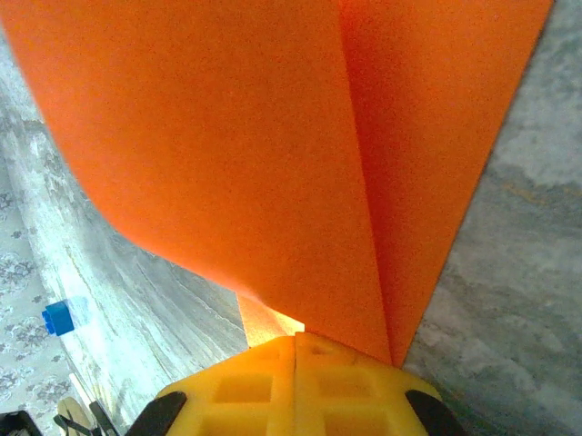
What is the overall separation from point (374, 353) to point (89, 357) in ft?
1.432

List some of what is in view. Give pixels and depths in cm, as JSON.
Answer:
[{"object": "orange paper", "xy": [227, 137], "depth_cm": 8.8}]

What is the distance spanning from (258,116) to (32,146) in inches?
13.39

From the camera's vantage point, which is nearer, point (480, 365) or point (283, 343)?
point (480, 365)

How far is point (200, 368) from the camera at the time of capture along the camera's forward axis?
0.509 feet

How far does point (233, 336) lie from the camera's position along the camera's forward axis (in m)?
0.124

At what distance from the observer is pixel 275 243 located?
0.087 meters

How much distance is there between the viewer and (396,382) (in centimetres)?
6.6

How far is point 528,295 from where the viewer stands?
5.1 cm

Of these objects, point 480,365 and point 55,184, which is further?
point 55,184

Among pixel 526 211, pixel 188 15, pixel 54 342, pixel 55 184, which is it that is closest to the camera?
pixel 526 211

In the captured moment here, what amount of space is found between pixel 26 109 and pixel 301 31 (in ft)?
1.073

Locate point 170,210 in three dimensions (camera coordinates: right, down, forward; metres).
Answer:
(-0.042, -0.003, 0.122)

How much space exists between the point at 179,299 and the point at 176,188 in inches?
2.33

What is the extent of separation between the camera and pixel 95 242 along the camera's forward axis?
23.7 cm

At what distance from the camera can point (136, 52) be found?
104 millimetres

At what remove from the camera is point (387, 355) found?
0.072m

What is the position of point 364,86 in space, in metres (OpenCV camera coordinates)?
(0.012, -0.022, 0.060)
